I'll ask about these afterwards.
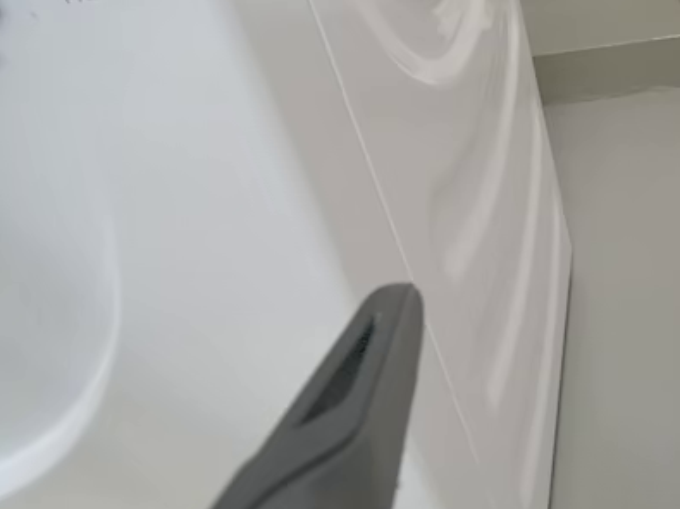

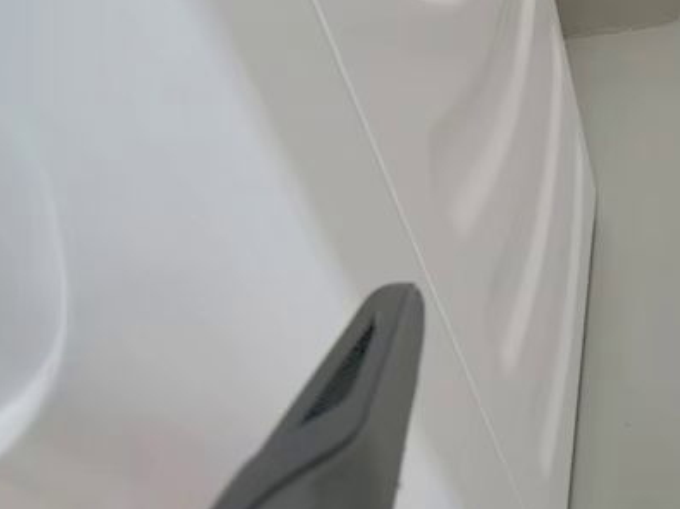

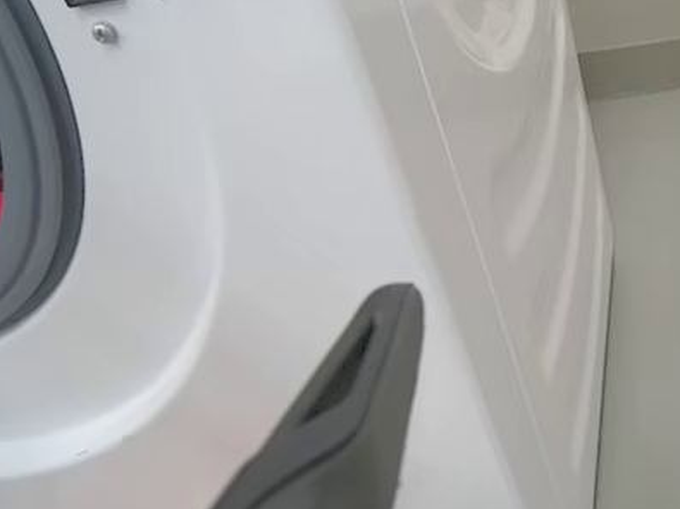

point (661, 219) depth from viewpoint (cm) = 80.4
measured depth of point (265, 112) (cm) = 31.4
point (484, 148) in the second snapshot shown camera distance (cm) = 40.7
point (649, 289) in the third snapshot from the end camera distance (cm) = 71.6
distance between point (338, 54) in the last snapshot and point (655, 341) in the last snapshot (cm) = 50.3
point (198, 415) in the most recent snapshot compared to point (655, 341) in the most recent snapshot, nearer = point (198, 415) in the most recent snapshot
